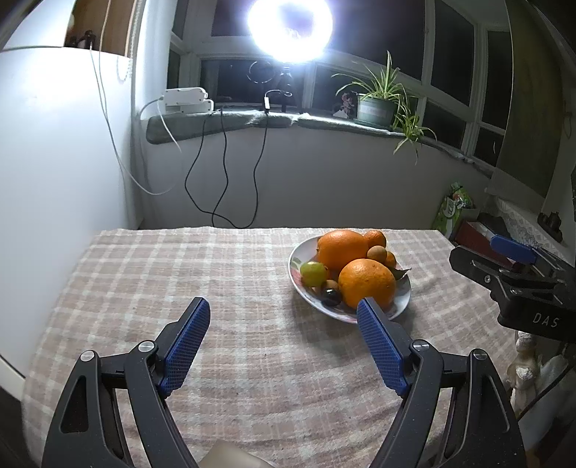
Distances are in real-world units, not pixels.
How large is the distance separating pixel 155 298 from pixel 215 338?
105mm

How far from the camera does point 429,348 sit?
2.64 inches

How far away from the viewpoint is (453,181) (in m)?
0.80

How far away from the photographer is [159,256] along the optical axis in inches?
12.86

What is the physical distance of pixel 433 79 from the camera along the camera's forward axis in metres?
1.19

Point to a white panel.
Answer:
(48,171)

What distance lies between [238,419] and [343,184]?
27.45 inches

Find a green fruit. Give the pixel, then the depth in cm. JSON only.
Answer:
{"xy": [312, 273], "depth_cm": 27.7}

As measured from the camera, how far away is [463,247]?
12.4cm

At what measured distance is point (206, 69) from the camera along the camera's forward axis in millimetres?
1030

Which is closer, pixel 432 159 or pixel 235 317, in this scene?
pixel 235 317

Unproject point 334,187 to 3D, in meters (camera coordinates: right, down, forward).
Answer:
(0.152, -0.151, 0.722)

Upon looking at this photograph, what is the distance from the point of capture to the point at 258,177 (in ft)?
2.14

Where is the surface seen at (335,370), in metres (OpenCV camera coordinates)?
(0.051, 0.145, 0.207)

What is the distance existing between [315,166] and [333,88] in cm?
88.1

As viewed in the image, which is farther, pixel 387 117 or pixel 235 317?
pixel 387 117

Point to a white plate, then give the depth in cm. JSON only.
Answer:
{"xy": [404, 293], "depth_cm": 27.7}

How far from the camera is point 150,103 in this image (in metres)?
0.48

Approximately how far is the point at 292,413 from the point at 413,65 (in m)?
1.96

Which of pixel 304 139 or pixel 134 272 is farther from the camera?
pixel 304 139
